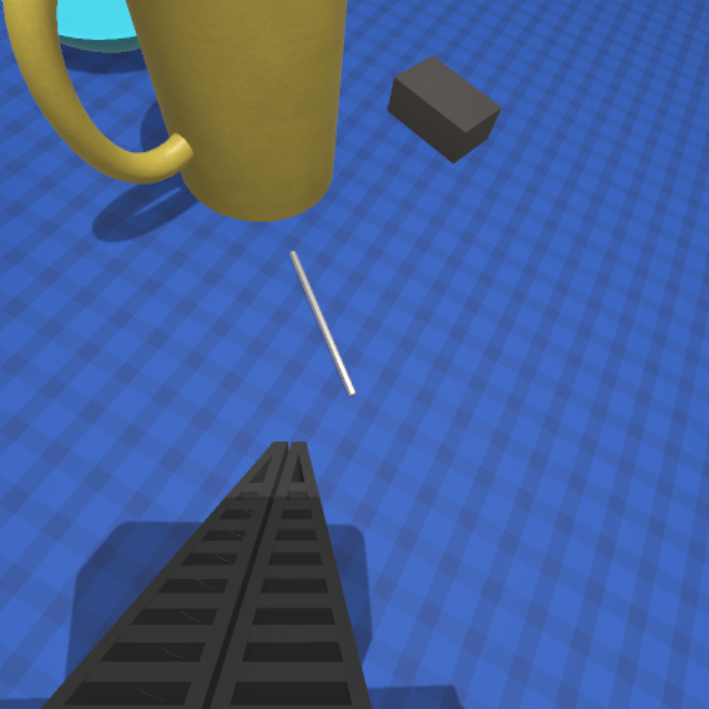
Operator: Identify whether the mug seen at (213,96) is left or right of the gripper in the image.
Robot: Left, that's it.
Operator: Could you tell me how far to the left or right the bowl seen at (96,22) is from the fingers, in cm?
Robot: Just about 11.6 cm to the left.
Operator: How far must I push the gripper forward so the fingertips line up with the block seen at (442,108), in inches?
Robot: About 6.1 in along the axis.
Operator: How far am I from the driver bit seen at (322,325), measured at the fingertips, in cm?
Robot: Around 7.0 cm to the driver bit seen at (322,325).
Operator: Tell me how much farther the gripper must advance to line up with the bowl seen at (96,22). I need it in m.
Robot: Approximately 0.186 m.
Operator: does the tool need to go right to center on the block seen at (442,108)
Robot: yes
